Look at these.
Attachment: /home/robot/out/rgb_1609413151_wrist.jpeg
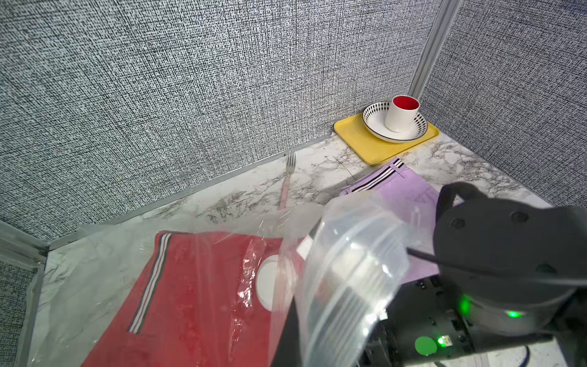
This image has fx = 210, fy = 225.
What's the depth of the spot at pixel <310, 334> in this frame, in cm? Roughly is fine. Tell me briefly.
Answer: Approximately 7 centimeters.
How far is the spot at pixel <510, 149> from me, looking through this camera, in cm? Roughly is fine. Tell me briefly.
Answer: Roughly 60 centimeters from the viewpoint.
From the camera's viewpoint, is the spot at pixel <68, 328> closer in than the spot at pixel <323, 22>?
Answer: Yes
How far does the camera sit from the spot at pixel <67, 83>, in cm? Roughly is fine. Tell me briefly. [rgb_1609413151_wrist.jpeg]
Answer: Estimated at 34 centimeters.
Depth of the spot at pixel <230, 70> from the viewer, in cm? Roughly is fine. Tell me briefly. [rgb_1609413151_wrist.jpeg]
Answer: Estimated at 45 centimeters.
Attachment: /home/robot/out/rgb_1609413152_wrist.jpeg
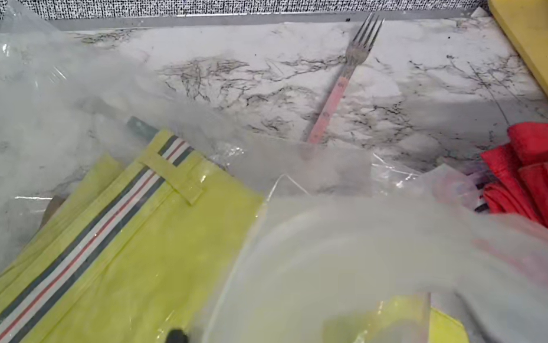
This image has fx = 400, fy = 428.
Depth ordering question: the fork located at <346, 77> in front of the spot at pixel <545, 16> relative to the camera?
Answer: Yes
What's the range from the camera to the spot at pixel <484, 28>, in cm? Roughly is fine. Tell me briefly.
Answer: It's roughly 58 centimeters from the lens.
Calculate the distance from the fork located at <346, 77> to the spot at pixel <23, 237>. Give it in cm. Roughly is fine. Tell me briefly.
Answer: Somewhere around 38 centimeters.
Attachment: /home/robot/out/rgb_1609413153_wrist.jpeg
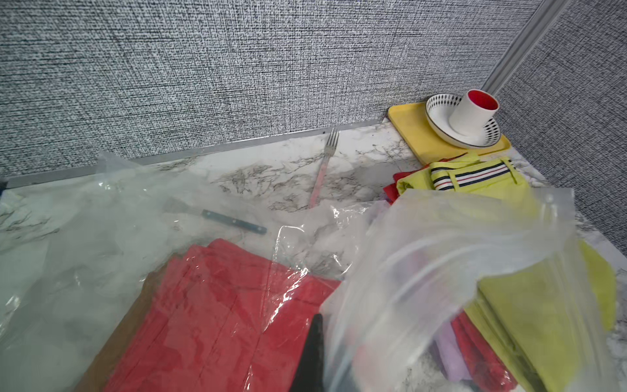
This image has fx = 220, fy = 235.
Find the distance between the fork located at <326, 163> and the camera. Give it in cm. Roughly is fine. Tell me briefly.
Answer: Roughly 48 centimeters from the viewpoint.
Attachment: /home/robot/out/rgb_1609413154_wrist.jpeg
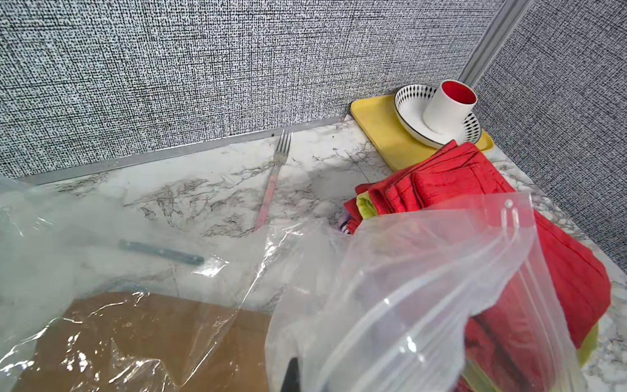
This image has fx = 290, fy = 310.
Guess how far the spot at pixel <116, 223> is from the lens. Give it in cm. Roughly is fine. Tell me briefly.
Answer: Approximately 39 centimeters.
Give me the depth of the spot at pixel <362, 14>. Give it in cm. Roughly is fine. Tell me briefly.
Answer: 53 centimeters.
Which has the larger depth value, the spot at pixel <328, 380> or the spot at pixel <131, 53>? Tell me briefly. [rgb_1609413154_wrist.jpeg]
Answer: The spot at pixel <131, 53>, it's more distant.
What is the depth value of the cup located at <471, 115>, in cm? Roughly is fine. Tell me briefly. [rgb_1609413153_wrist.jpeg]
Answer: Looks like 54 centimeters.
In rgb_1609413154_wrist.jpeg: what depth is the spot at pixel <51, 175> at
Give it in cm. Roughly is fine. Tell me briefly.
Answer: Roughly 41 centimeters.
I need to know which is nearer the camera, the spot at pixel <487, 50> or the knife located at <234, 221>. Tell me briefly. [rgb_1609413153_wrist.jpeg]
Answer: The nearer one is the knife located at <234, 221>.
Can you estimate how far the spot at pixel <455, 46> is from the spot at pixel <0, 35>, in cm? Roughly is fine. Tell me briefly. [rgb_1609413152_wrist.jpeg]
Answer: About 56 centimeters apart.
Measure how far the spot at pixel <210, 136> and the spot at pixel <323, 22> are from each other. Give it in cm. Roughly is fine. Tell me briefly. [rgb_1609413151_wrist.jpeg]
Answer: Best guess: 38 centimeters.
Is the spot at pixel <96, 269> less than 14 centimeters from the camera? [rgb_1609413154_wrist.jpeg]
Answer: No
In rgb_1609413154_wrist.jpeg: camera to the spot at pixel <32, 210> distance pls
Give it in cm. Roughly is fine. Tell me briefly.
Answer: About 37 centimeters.
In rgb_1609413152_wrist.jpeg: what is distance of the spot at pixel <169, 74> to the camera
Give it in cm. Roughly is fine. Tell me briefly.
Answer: Somewhere near 43 centimeters.
